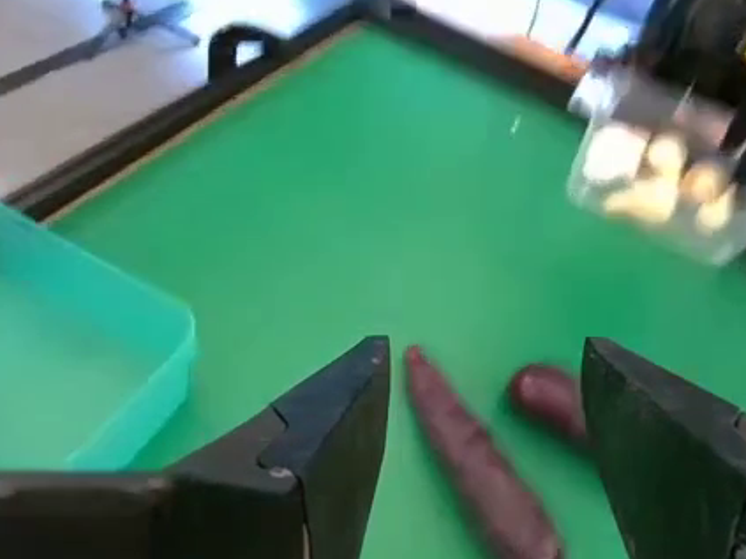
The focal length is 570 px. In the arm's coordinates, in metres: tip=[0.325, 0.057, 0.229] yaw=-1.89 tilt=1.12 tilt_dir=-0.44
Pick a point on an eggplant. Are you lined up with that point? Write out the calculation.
Eggplant: at (475, 455)
Going straight down, the gripper lands: below the image
Offset right in the image ≈ 0.060 m
Offset up in the image ≈ 0.081 m
Image right, in the arm's axes = (cos(yaw), sin(yaw)) = (cos(-1.89), sin(-1.89)) = (-0.314, -0.949)
Image up, in the arm's axes = (-sin(yaw), cos(yaw)) = (0.949, -0.314)
Move = offset right * image right + offset up * image up = 0.060 * (-0.314, -0.949) + 0.081 * (0.949, -0.314) = (0.058, -0.082) m
Goal = tip + move = (0.325, 0.057) + (0.058, -0.082) = (0.383, -0.025) m
Length of the move = sqrt(0.058^2 + (-0.082)^2) = 0.100 m
Lined up (within 0.02 m)? 0.100 >= 0.02, so no
